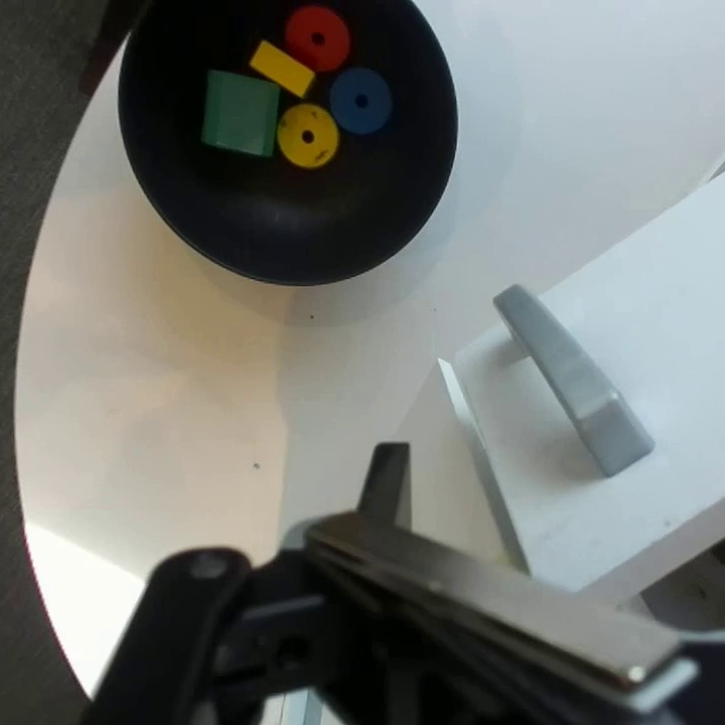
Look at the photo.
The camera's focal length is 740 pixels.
Q1. I'm curious how wide the green block located at x=240, y=114 is. In inches, please.
A1. 1.5 inches

Q2. Work out how far the yellow block located at x=282, y=68 is from the camera's viewpoint. In inches, please.
A2. 15.7 inches

Q3. What's the distance from my viewpoint to the green block located at x=240, y=114 in inches?
A3. 15.8 inches

